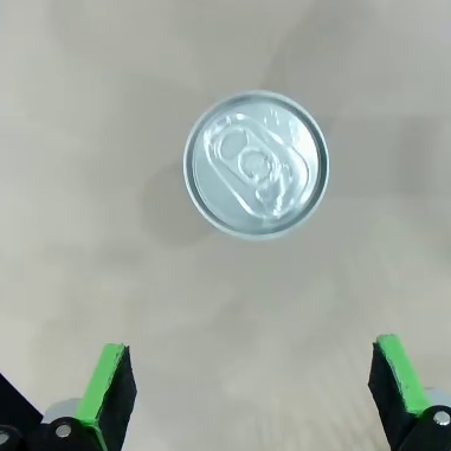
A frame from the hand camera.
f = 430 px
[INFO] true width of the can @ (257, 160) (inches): 2.1
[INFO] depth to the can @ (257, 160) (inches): 6.0
